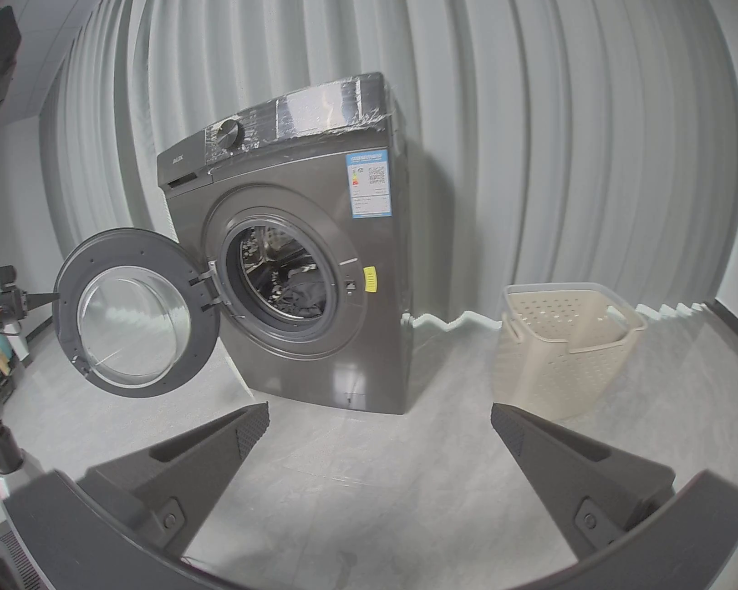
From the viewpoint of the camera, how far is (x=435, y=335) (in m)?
1.019

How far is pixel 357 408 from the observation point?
70.2 cm

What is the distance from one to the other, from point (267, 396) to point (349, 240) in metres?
0.701

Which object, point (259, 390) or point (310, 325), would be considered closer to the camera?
point (310, 325)

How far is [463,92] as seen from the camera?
24.15 inches

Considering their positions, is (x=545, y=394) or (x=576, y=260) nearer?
(x=545, y=394)

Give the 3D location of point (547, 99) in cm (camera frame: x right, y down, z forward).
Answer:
(63.0, -69.0, 54.3)

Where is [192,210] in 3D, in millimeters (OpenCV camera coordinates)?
(-429, -201, 472)

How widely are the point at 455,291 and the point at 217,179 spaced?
36.79 inches

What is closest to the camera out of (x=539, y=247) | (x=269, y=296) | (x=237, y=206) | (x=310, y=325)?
(x=237, y=206)

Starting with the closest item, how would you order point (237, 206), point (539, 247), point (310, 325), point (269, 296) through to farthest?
point (237, 206)
point (310, 325)
point (269, 296)
point (539, 247)

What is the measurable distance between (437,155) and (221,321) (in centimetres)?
91.6

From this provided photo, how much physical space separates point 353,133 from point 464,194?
62.3 cm

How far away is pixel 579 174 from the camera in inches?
25.54

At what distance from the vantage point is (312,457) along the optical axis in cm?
59.6

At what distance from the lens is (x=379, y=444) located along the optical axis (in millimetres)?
620

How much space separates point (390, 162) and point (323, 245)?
0.670ft

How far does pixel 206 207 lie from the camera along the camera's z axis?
45.9cm

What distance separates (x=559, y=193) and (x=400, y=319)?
2.708ft

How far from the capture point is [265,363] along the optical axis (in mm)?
698

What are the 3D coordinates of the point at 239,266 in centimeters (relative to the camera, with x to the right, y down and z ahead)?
(-35.3, -7.7, 59.4)

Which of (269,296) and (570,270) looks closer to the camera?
(269,296)

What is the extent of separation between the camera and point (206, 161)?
1.283ft
